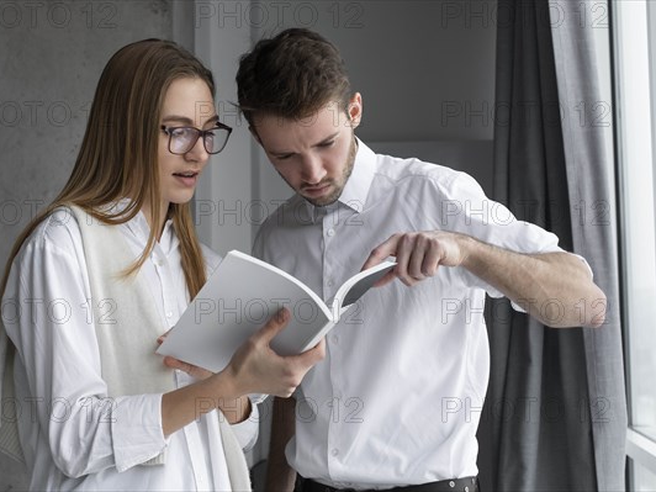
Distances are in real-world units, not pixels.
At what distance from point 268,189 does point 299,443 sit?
217 centimetres

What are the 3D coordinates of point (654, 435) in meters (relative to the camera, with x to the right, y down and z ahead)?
(0.95, 0.56, 2.65)

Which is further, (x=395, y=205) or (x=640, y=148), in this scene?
(x=640, y=148)

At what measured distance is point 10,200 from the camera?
11.9 feet

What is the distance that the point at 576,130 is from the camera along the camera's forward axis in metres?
2.63

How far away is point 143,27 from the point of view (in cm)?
367

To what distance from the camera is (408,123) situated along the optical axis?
395cm

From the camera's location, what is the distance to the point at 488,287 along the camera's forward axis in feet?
5.87

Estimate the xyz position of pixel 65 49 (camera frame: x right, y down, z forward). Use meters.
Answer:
(-1.07, -0.80, 3.68)

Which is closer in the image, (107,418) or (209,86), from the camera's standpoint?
(107,418)

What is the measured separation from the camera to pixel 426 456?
1.81 meters

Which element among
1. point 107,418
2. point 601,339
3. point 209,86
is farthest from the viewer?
point 601,339

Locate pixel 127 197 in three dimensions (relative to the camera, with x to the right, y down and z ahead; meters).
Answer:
(-0.38, -0.09, 1.68)

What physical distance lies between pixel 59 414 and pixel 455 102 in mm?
2751

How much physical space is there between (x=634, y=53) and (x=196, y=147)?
164 cm

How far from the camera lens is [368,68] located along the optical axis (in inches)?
156

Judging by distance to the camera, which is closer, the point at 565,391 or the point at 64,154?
the point at 565,391

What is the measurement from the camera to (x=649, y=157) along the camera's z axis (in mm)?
2673

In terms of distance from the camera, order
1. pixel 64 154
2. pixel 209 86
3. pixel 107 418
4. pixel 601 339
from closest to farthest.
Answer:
pixel 107 418, pixel 209 86, pixel 601 339, pixel 64 154

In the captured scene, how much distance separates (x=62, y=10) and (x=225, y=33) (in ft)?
2.25

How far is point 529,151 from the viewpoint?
3.00 meters

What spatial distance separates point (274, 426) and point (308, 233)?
47 centimetres

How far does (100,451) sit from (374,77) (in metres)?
2.77
